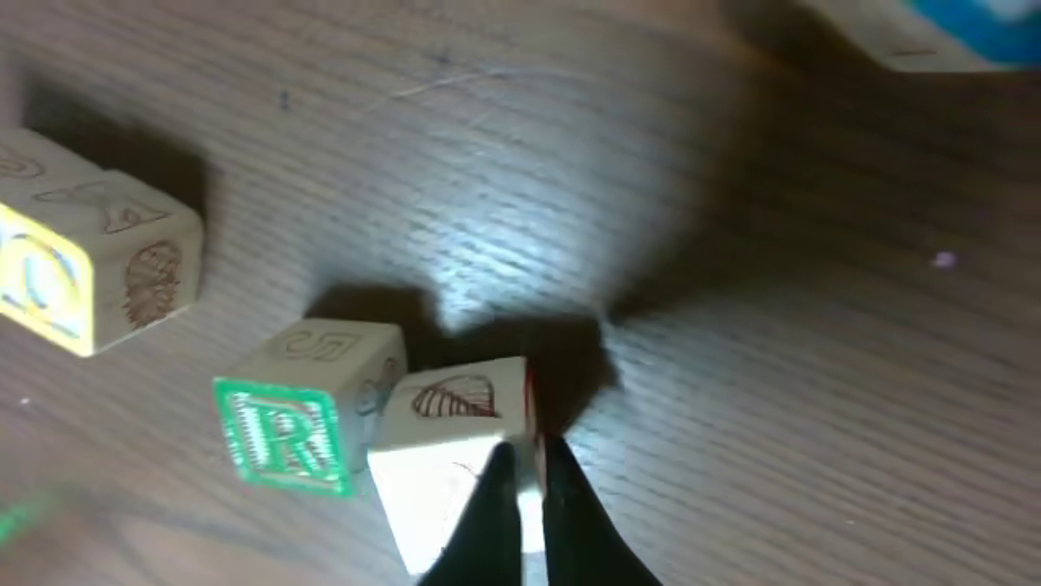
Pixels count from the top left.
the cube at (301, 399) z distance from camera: 11 centimetres
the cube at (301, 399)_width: 3 centimetres
